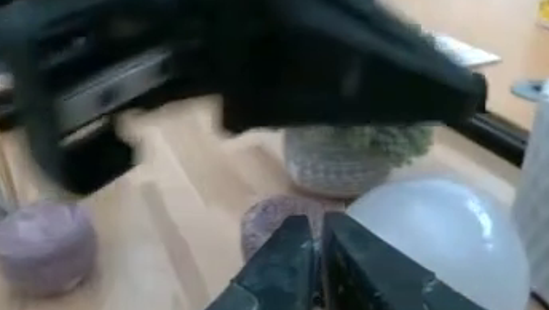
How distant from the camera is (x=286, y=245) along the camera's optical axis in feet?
0.298

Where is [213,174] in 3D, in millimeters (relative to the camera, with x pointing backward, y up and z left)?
(-440, -16, 51)

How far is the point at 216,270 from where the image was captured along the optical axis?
1.098 ft

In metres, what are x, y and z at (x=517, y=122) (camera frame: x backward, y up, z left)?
(-0.533, 0.033, -0.245)

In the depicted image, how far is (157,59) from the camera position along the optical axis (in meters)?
0.153

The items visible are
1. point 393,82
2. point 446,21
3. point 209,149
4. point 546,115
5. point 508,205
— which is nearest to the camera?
point 393,82

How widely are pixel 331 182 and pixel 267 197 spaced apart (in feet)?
0.177

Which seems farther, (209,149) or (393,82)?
(209,149)

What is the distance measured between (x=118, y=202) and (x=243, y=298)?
352 millimetres

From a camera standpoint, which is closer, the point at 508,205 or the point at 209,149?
the point at 508,205

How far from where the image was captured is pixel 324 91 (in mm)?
155

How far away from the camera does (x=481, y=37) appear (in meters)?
0.797

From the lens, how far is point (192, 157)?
1.536 ft

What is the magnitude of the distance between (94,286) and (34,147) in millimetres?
204

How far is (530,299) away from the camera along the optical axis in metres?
0.306

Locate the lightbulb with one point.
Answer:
(428, 246)

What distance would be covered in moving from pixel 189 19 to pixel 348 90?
5.1cm

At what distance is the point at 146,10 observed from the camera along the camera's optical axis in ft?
0.471
